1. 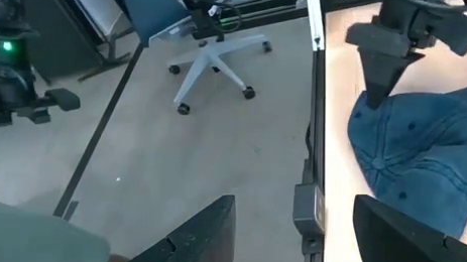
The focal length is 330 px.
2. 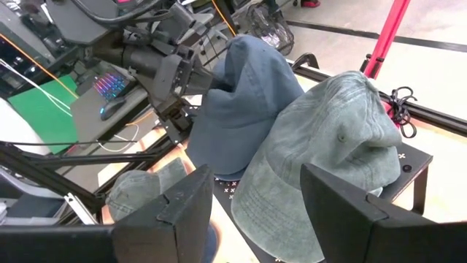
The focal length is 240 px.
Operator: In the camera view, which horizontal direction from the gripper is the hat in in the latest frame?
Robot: right
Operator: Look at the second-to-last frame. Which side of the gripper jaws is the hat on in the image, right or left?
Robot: right
